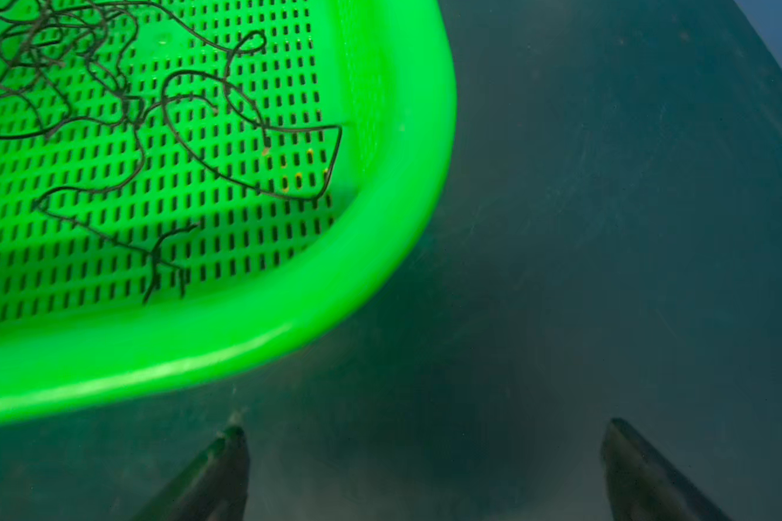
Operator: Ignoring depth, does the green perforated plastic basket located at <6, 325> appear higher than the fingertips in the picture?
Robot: yes
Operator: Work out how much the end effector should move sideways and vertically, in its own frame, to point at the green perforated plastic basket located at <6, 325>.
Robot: left 6.9 in; down 0.9 in
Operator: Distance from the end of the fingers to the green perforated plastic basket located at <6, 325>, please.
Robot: 7.5 in
